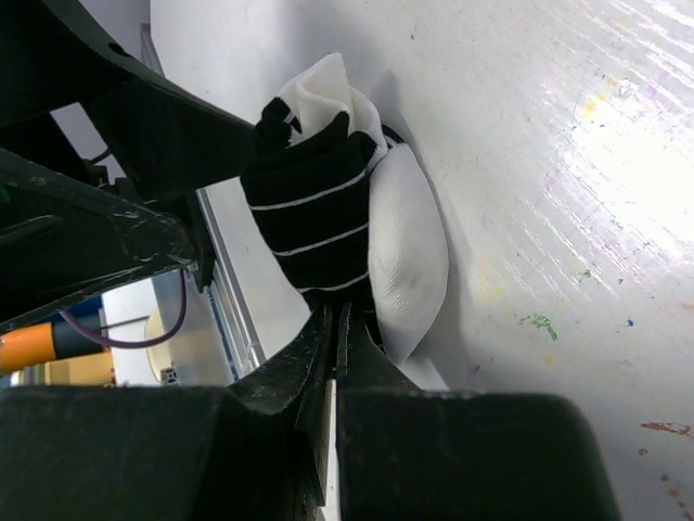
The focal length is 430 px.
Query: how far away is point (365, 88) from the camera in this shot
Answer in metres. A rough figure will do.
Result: Depth: 0.15 m.
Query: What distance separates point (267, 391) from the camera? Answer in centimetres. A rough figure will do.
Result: I'd say 7 cm.
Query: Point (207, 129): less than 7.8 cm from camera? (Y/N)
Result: N.
